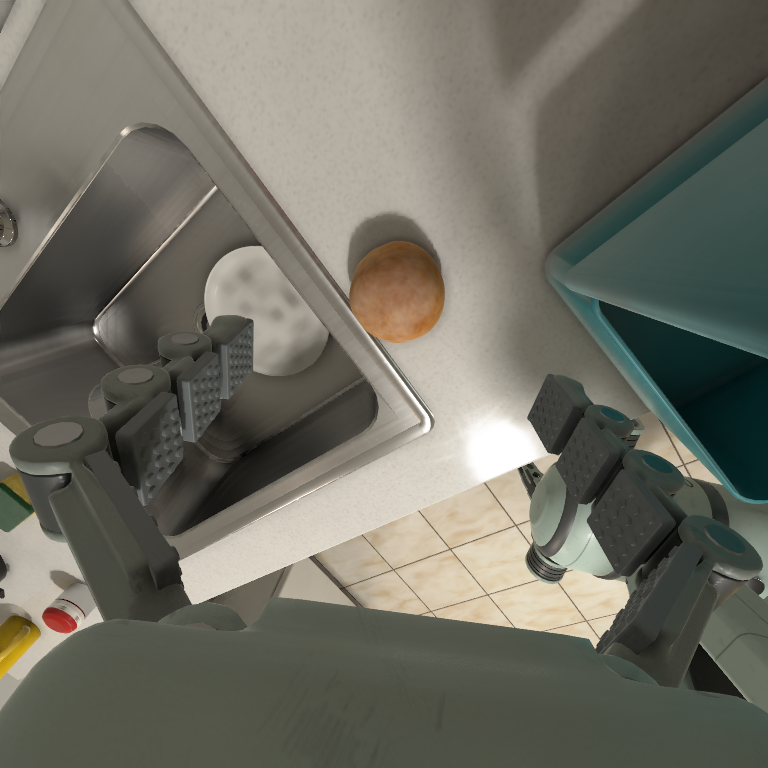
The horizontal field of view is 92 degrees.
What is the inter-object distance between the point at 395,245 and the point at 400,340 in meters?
0.082

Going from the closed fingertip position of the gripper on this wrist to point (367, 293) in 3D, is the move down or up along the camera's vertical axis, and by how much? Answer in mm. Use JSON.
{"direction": "up", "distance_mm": 71}

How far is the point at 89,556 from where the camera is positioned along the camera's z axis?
6.1 centimetres

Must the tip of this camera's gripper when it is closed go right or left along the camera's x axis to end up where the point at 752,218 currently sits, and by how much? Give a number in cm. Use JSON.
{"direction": "right", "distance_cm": 7.0}

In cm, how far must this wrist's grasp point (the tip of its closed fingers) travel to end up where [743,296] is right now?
10.7

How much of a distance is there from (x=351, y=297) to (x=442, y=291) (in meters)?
0.080

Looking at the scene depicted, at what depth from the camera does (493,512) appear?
1595 millimetres

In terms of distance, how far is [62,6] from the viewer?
0.304 metres

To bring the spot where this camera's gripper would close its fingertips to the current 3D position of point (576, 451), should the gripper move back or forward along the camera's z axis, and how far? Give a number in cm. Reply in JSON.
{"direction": "back", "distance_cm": 2.8}

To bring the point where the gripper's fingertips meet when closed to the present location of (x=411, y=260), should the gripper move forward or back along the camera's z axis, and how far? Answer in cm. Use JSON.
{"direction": "forward", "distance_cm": 15.7}

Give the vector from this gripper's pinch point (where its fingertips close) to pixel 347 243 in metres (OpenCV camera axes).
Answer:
(-0.040, -0.127, 0.198)

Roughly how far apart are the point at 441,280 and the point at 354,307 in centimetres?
8.0

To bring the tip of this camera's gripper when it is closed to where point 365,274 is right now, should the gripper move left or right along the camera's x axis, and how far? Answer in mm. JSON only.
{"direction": "left", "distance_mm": 22}

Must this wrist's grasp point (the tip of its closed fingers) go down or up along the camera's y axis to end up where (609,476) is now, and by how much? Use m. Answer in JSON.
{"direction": "down", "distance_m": 0.033}

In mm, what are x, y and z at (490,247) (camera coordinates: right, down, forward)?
(94, -121, 328)

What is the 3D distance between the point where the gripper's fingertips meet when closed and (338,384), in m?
0.466

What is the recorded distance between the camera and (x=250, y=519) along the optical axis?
0.526 metres

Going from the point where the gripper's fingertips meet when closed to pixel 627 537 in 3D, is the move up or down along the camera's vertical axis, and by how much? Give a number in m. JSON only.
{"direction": "down", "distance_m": 0.045}

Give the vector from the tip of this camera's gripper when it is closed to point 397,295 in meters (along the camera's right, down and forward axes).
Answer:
(0.005, -0.068, 0.156)

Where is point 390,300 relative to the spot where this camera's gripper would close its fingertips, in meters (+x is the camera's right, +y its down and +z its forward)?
(-0.001, -0.064, 0.159)
